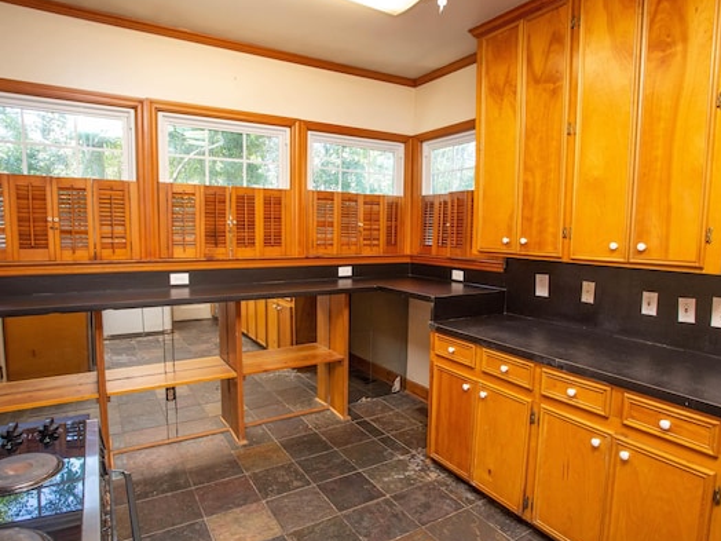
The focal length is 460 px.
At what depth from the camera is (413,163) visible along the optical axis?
390 centimetres

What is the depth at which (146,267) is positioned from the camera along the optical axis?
9.89 feet

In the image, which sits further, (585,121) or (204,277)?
(204,277)

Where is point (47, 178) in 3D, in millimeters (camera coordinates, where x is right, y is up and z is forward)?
(-1812, 533, 2710)

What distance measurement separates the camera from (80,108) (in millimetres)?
2832

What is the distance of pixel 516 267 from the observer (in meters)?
2.89

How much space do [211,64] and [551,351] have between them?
9.13ft

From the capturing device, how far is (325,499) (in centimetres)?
244

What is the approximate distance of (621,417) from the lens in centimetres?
172

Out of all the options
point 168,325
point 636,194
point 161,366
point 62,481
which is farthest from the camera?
point 168,325

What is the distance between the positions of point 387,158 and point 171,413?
2.68 m

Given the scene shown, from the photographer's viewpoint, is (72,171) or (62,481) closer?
(62,481)

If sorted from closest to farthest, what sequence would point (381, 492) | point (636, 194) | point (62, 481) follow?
point (62, 481)
point (636, 194)
point (381, 492)

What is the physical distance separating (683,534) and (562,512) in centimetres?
50

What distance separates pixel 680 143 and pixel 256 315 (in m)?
4.19

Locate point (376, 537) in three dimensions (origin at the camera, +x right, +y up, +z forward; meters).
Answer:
(0.08, -1.26, 2.13)

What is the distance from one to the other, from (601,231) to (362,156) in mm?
2172

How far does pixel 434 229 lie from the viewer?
3683 millimetres

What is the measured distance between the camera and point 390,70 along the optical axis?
367cm

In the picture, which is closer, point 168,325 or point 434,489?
point 434,489

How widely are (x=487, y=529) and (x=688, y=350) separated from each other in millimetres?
1258

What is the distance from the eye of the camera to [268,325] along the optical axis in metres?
4.78

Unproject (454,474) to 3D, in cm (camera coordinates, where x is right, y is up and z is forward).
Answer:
(55, -118, 260)
